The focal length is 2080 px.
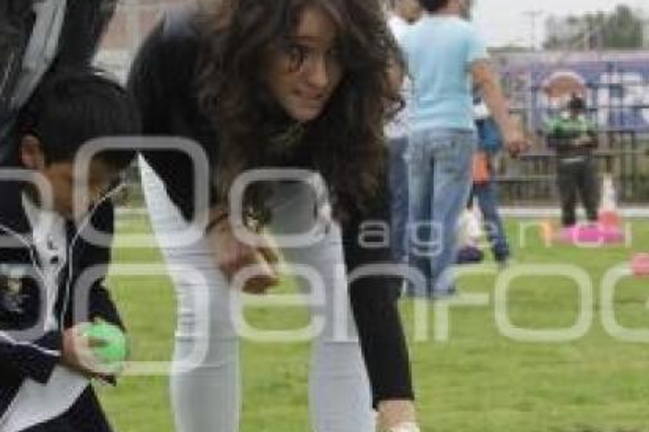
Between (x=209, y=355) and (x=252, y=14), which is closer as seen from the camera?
(x=252, y=14)

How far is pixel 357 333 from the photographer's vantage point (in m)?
4.97

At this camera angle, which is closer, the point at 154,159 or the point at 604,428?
the point at 154,159

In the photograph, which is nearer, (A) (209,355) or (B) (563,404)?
(A) (209,355)

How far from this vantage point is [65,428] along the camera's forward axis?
15.5ft

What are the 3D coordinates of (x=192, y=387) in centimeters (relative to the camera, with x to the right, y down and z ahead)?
(-33, 43, 528)

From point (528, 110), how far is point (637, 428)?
37.0 meters

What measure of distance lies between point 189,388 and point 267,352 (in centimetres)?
620

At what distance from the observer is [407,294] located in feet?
45.8

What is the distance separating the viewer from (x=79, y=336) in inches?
181

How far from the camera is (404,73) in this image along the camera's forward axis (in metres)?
4.74

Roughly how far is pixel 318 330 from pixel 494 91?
806 centimetres

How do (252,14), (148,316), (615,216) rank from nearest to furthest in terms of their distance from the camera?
1. (252,14)
2. (148,316)
3. (615,216)

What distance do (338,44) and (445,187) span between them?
28.2 feet

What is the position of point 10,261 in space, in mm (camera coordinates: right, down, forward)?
(-682, 99, 4553)

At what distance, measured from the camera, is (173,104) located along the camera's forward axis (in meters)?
4.90

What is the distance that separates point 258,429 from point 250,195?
366cm

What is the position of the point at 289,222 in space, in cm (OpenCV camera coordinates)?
(-8, 2, 506)

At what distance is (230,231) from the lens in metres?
5.14

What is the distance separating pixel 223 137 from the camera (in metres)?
4.72

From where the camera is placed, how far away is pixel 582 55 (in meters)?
65.7

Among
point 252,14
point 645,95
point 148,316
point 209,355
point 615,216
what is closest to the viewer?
point 252,14

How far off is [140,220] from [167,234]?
2334 centimetres
